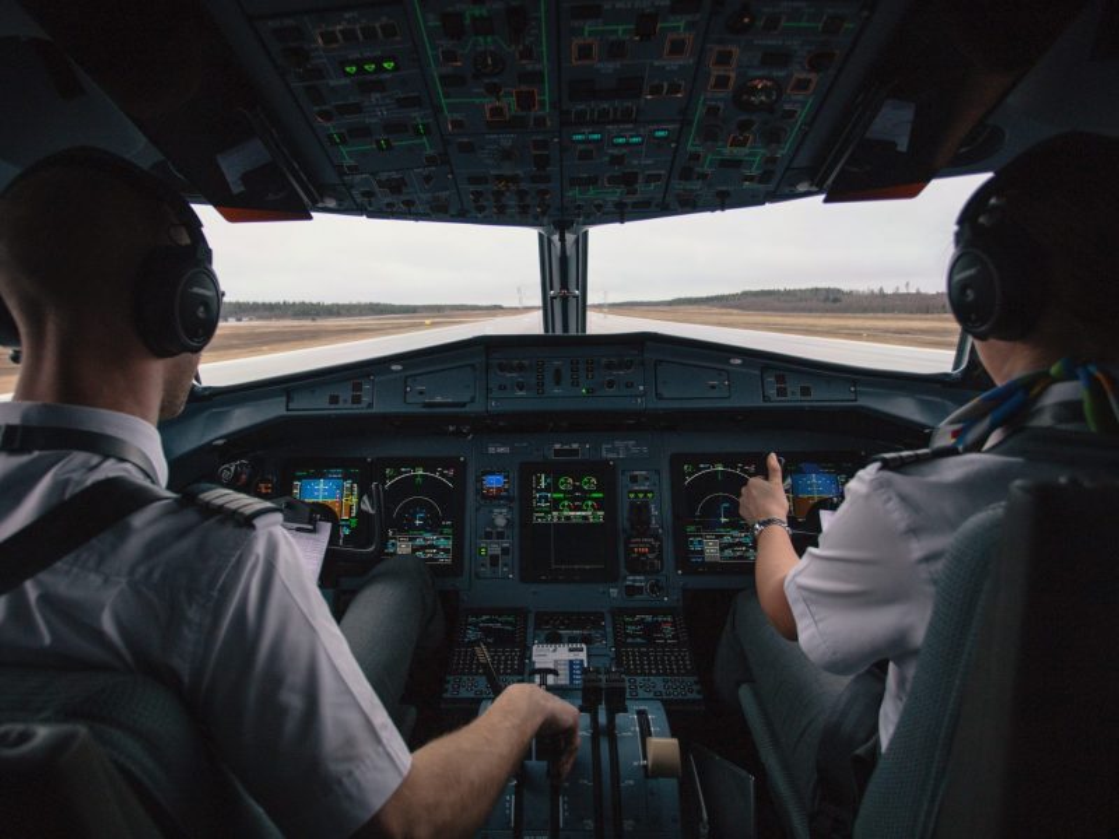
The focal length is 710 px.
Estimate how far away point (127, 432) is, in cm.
76.2
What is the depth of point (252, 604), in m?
0.694
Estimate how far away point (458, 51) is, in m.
1.169
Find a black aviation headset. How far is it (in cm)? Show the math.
Location: (995, 269)
Edges: (986, 182), (1003, 340)
Span in the image = √((1003 - 986)² + (340 - 182)²) = 159 px
Physical span ≈ 19.0 cm
Distance = focal length · physical span / span in the image = 710 · 19.0 / 159 = 84.8 cm
